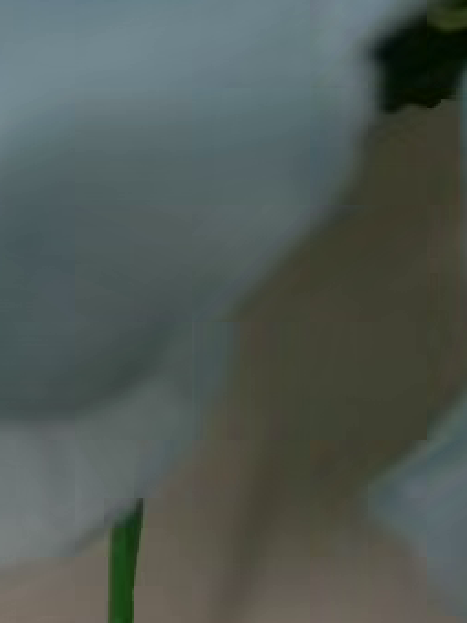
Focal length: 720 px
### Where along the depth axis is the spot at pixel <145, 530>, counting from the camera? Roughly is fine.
Looks like 12 cm.

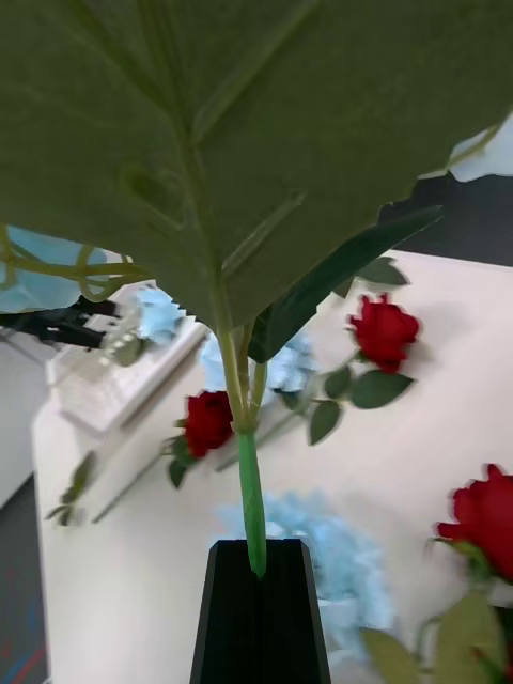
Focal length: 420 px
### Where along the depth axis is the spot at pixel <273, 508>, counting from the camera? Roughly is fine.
Looks like 37 cm.

